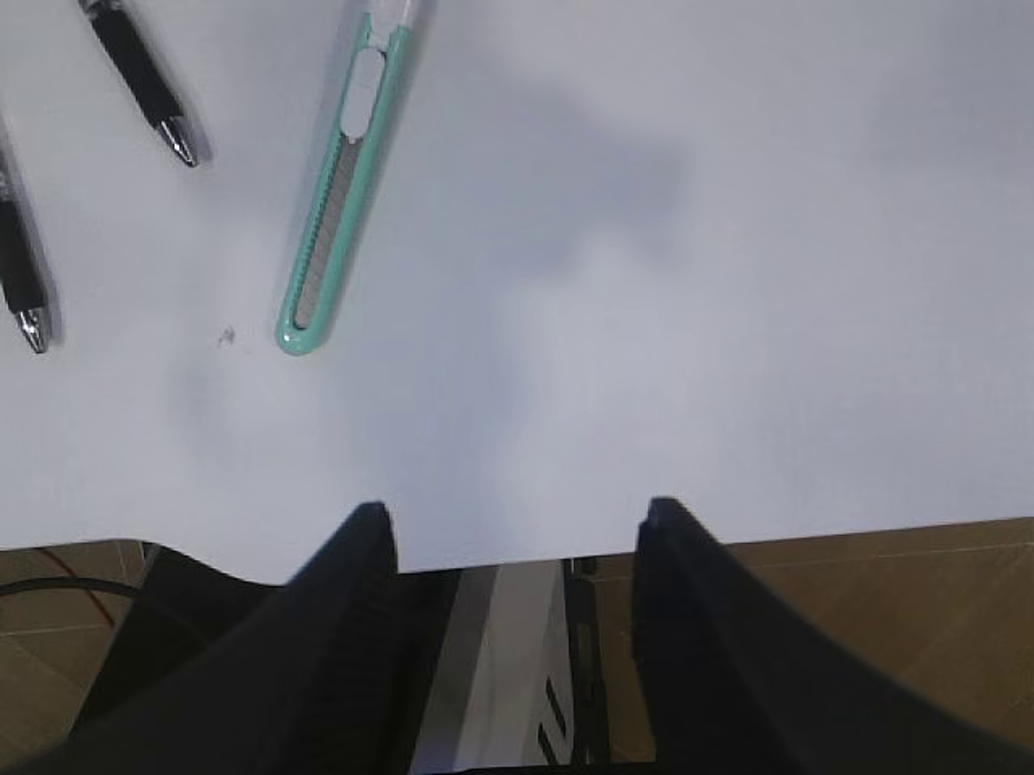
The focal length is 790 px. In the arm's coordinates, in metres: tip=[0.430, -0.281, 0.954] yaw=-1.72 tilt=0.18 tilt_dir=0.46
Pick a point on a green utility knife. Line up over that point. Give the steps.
Green utility knife: at (340, 205)
Where the gripper would land: (551, 300)
Gap right in the image ≈ -0.073 m
Gap up in the image ≈ 0.033 m
Image right, in the arm's axes = (cos(yaw), sin(yaw)) = (cos(-1.72), sin(-1.72)) = (-0.149, -0.989)
Image up, in the arm's axes = (-sin(yaw), cos(yaw)) = (0.989, -0.149)
Move = gap right × image right + gap up × image up = -0.073 × (-0.149, -0.989) + 0.033 × (0.989, -0.149) = (0.044, 0.067) m
New position = tip + move = (0.430, -0.281) + (0.044, 0.067) = (0.474, -0.214) m
Distance to move = √(0.044² + 0.067²) = 0.080 m
Lined up before the move (within 0.02 m)? 0.080 ≥ 0.02, so no
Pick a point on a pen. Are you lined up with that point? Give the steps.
Pen: at (120, 39)
Where the gripper would land: (551, 300)
Gap right in the image ≈ -0.142 m
Gap up in the image ≈ 0.085 m
Image right, in the arm's axes = (cos(yaw), sin(yaw)) = (cos(-1.72), sin(-1.72)) = (-0.149, -0.989)
Image up, in the arm's axes = (-sin(yaw), cos(yaw)) = (0.989, -0.149)
Move = gap right × image right + gap up × image up = -0.142 × (-0.149, -0.989) + 0.085 × (0.989, -0.149) = (0.105, 0.128) m
New position = tip + move = (0.430, -0.281) + (0.105, 0.128) = (0.535, -0.153) m
Distance to move = √(0.105² + 0.128²) = 0.166 m
Lined up (within 0.02 m)? 0.166 ≥ 0.02, so no
